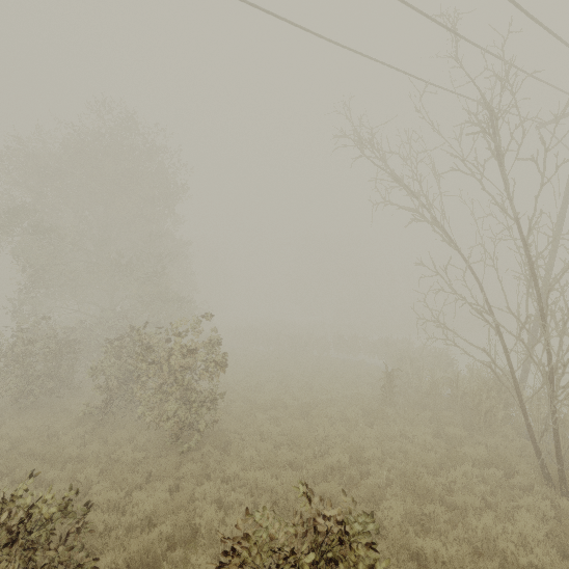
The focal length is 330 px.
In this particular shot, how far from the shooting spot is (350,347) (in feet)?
91.4

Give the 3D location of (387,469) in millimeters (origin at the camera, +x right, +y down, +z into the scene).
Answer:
(2884, 5154, 9423)

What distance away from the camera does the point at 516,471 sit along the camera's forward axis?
921cm

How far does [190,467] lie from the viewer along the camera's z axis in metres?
9.06

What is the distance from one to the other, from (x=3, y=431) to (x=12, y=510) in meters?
10.1

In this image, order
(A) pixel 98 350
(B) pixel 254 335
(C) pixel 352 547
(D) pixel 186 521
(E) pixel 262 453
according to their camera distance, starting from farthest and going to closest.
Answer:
1. (B) pixel 254 335
2. (A) pixel 98 350
3. (E) pixel 262 453
4. (D) pixel 186 521
5. (C) pixel 352 547

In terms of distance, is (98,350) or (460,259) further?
(460,259)

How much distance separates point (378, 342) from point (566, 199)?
51.7 feet

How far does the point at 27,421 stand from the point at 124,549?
30.0 feet

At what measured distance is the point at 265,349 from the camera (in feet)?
107

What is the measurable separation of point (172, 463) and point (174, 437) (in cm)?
87

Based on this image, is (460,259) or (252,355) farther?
(460,259)

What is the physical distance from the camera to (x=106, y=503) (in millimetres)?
7632

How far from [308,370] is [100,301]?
20.9m

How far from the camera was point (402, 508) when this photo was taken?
6.89 m

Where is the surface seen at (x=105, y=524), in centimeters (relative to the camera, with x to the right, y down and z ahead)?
(-377, 506, 724)

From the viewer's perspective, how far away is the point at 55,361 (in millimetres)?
16741

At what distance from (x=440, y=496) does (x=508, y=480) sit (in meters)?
2.39

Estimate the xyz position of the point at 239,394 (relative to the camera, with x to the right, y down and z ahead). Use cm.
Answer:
(-214, 521, 1607)

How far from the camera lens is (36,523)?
448 cm

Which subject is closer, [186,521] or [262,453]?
[186,521]

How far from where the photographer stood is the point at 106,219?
23784mm

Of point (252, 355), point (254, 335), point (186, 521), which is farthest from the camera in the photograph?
point (254, 335)
